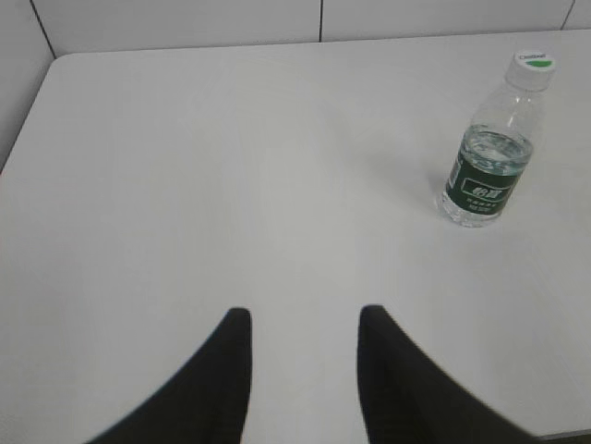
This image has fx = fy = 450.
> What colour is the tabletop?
White
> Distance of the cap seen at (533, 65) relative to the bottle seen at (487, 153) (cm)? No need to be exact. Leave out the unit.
8
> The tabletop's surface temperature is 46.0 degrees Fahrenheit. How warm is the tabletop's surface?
The tabletop's surface is at 46.0 degrees Fahrenheit.
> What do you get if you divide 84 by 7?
12
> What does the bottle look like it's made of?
Clear plastic
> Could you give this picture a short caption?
A small labelled water bottle stands on a bare table in front of a dark gripper.
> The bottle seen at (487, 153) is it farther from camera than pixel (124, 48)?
no
